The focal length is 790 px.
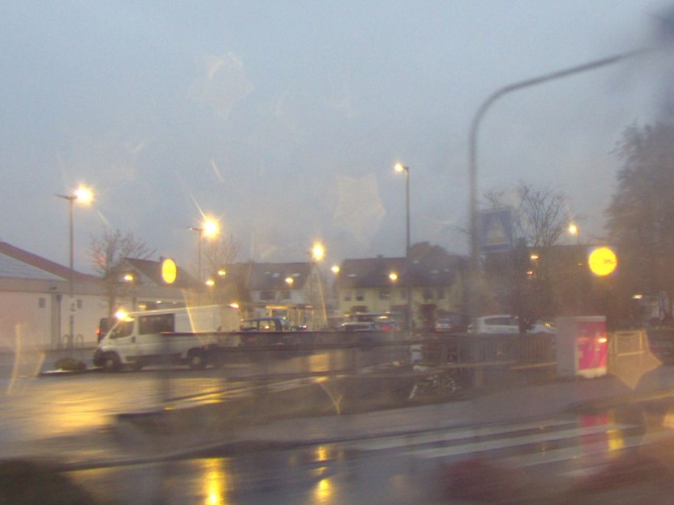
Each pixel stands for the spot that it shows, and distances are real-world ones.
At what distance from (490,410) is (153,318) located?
738 inches

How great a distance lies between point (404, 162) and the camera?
998 inches

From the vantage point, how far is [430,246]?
49.9 ft

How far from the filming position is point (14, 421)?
36.0 ft

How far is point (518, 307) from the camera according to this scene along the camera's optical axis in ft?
105

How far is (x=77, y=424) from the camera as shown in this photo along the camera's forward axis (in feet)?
34.2

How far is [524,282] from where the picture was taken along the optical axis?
31844 mm

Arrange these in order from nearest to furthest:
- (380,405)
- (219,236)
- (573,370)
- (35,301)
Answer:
(380,405)
(573,370)
(219,236)
(35,301)

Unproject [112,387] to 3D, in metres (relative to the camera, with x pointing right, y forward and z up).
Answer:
(-4.78, 16.98, -2.77)

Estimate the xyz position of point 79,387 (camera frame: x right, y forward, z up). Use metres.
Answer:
(-5.50, 17.08, -2.79)

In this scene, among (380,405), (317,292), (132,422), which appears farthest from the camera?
(317,292)

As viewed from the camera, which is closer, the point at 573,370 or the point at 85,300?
the point at 573,370

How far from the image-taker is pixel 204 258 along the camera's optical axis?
134ft

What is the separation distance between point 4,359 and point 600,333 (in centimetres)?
3461

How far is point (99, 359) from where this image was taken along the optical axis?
2934cm

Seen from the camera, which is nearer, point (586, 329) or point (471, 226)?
point (471, 226)

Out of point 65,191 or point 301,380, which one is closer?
point 301,380

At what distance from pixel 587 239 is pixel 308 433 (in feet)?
149

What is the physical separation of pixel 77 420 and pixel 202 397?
1.71 metres

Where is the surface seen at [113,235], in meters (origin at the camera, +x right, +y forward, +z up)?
(-8.94, 32.34, 0.64)

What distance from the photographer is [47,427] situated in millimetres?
10236

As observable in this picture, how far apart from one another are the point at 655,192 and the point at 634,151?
0.31m

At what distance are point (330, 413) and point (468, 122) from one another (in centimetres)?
634
